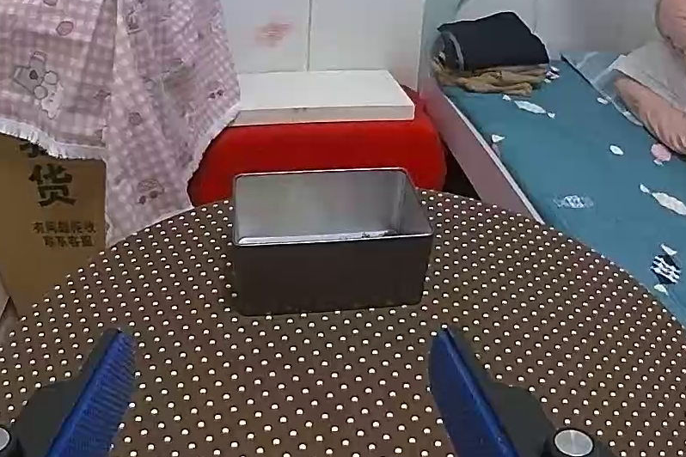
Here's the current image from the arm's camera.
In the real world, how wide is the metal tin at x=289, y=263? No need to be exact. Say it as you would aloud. six inches
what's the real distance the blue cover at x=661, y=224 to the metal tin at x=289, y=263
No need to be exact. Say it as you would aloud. forty inches
